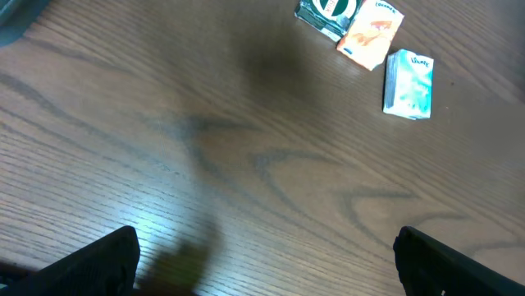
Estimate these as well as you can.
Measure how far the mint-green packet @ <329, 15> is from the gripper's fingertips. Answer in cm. 27.5
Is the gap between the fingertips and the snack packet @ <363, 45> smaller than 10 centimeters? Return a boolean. false
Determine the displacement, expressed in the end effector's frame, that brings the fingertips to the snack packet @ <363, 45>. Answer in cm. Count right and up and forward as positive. 11.4, 4.5, 25.2
